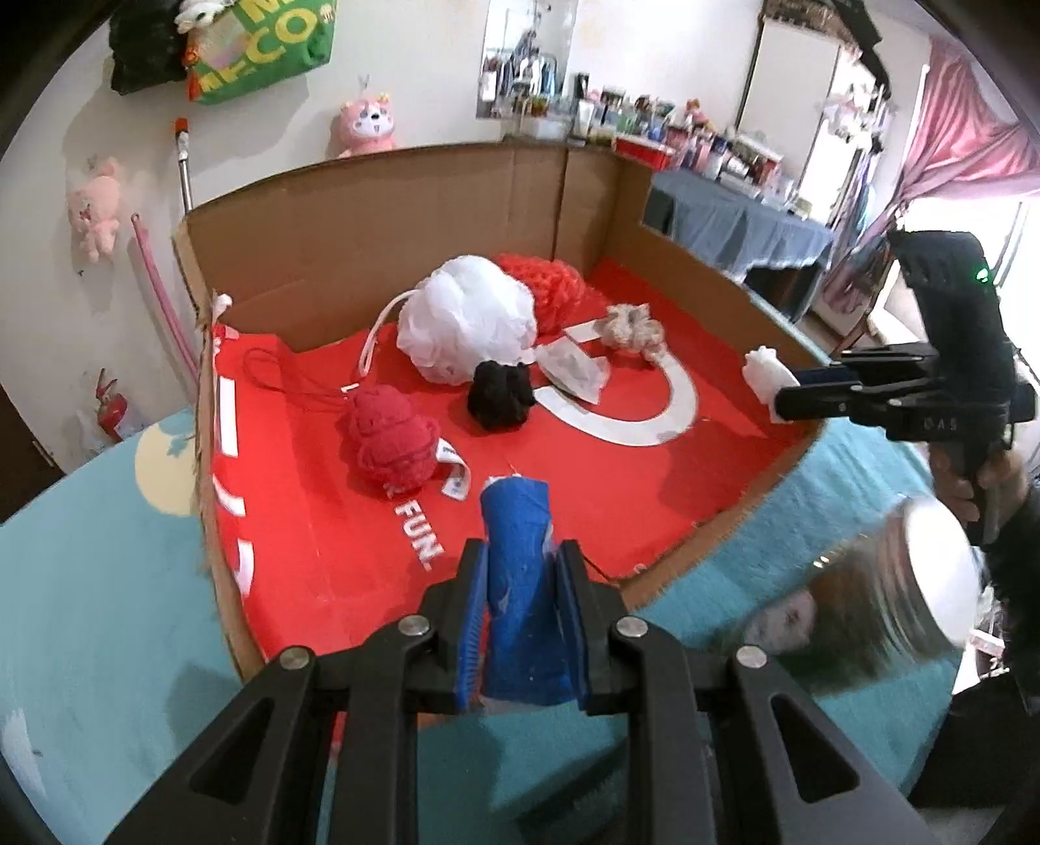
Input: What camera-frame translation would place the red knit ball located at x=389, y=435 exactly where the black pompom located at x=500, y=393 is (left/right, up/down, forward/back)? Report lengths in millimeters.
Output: 55 millimeters right; 24 millimeters up; 26 millimeters forward
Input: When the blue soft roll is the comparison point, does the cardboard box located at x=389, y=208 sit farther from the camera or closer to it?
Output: farther
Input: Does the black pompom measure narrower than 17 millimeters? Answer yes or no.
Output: no
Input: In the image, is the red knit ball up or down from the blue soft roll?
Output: up
